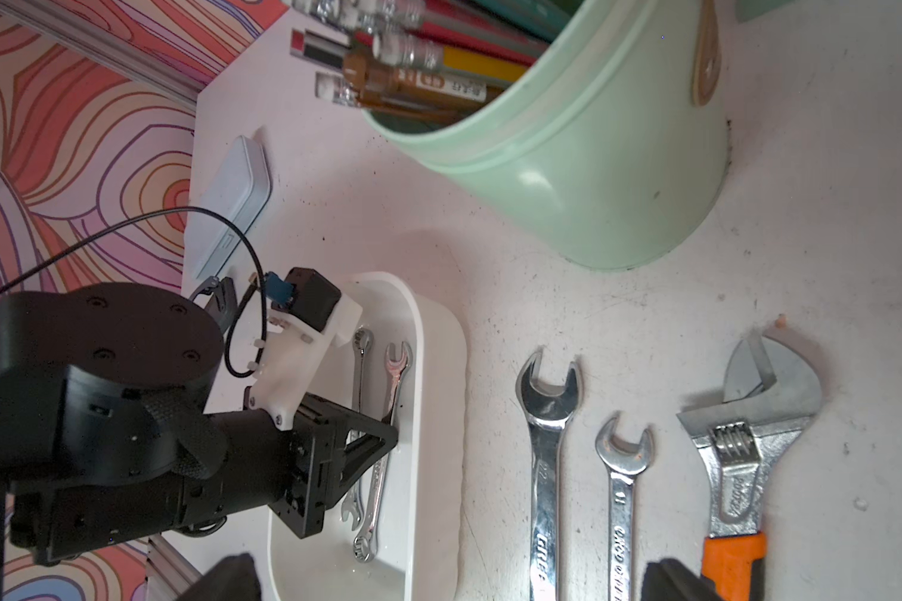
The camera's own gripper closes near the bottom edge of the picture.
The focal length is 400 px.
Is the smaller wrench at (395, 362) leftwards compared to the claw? yes
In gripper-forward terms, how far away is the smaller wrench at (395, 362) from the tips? 24.0 cm
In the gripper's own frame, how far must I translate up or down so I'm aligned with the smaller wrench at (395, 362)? down by 7.1 cm
